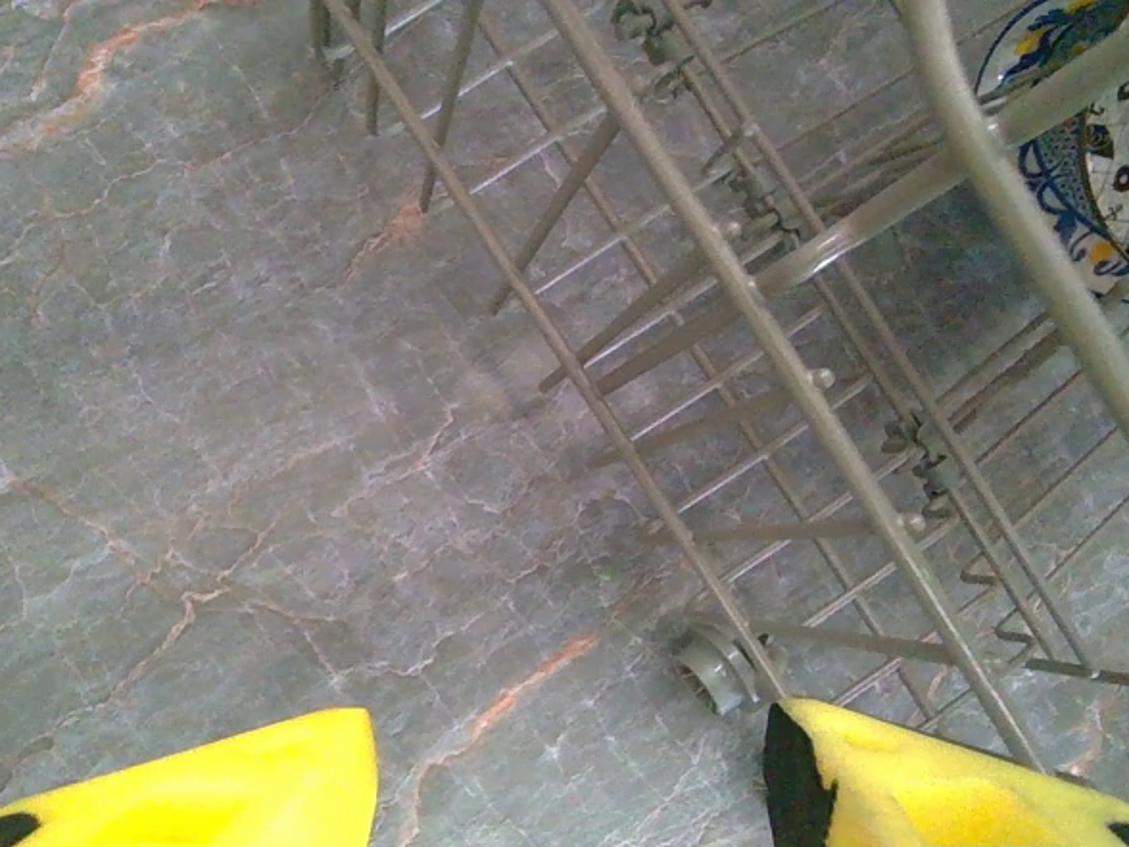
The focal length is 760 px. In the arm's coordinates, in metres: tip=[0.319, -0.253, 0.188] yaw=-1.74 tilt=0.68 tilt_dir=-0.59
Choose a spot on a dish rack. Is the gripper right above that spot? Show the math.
Dish rack: pixel (805, 596)
Spot straight below the gripper: (415, 645)
Offset right in the picture ~ 0.152 m
Offset up in the picture ~ 0.014 m
Picture right, in the arm's axes = (cos(yaw), sin(yaw)) = (cos(-1.74), sin(-1.74)) = (-0.168, -0.986)
Picture up, in the arm's axes = (-sin(yaw), cos(yaw)) = (0.986, -0.168)
Move = offset right * picture right + offset up * picture up = 0.152 * (-0.168, -0.986) + 0.014 * (0.986, -0.168) = (-0.012, -0.152) m
Target = tip + move = (0.319, -0.253) + (-0.012, -0.152) = (0.307, -0.405) m
Length of the move = sqrt((-0.012)**2 + (-0.152)**2) = 0.152 m
Lined up (within 0.02 m)? 0.152 >= 0.02, so no
